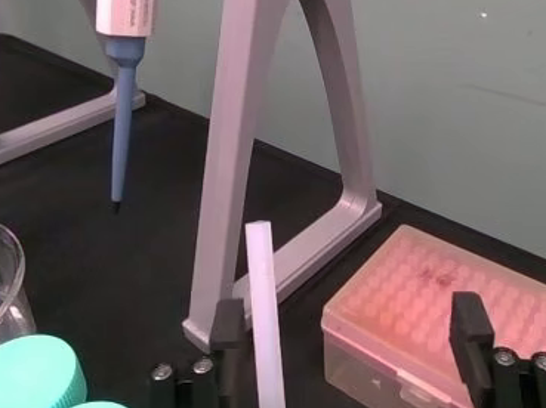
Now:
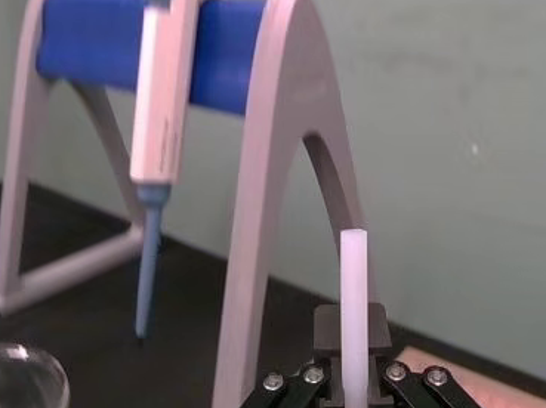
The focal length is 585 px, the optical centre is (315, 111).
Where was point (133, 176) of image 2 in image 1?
[100, 28]
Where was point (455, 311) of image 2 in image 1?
[447, 180]
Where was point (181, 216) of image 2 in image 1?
[172, 76]
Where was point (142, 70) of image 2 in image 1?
out of view
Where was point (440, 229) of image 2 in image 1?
[439, 99]
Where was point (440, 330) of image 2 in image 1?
[431, 198]
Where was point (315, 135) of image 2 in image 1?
out of view
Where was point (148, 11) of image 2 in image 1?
out of view
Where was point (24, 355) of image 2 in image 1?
out of view
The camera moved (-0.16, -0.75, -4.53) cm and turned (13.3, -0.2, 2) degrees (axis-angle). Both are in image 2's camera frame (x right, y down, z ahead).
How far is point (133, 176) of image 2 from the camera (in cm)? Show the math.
In image 1: (100, 28)
Lens distortion: small
Without the rotation = (100, 28) rotated by (-13.3, 0.2, -2) degrees = (103, 172)
Shift in x = 103 − 133 = -30 px
Pixels from centre = 103 − 315 = -212 px
Depth = (focal length × move right − pixels from centre × move ahead) ÷ shift = (585 × (-0.16) − (-212) × (-4.53)) ÷ (-30) = (-93.6 − 960.36) ÷ (-30) = -1053.96 ÷ (-30) = 35.1 cm
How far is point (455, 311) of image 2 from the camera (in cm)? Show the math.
In image 1: (447, 180)
Lens distortion: small
Without the rotation = (447, 180) rotated by (-13.3, 0.2, -2) degrees = (462, 319)
Shift in y = 319 − 311 = 8 px, too small to triangulate
Depth by eye ≈ 76.8 cm
